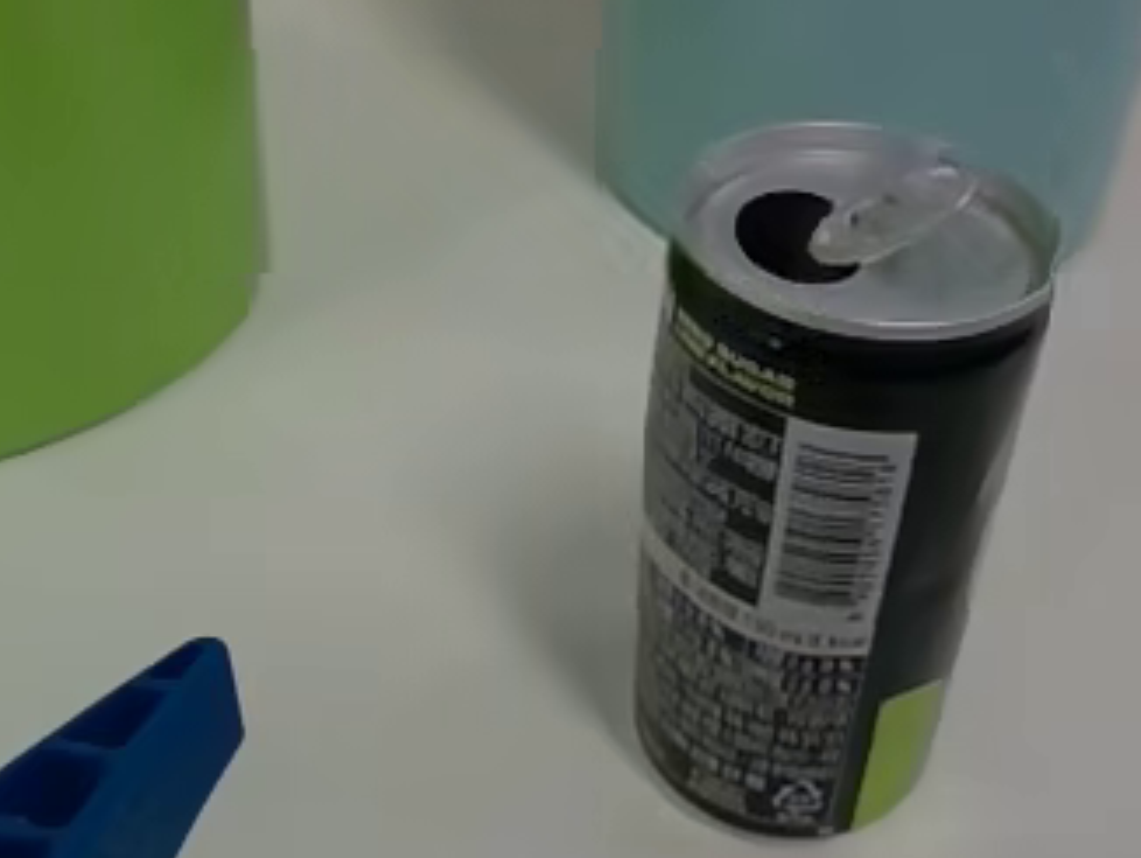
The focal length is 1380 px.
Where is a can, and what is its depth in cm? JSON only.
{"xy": [841, 379], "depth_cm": 16.7}
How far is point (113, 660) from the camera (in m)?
0.235
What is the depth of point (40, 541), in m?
0.257
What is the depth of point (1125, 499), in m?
0.296
